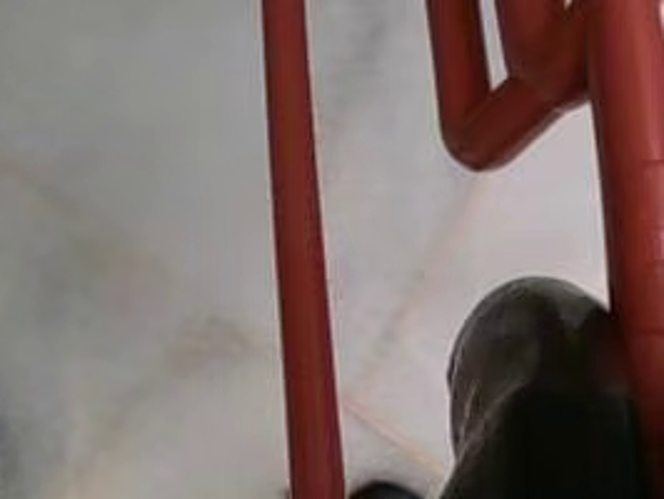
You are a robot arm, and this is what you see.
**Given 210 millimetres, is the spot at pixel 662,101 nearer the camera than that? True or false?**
true

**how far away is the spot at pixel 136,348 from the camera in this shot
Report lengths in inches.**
~25.2 inches

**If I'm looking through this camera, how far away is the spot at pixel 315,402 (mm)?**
~118 millimetres

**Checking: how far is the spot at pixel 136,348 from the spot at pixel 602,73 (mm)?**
~577 millimetres

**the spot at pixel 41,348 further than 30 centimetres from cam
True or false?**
true

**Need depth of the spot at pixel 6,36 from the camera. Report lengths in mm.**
~669 millimetres

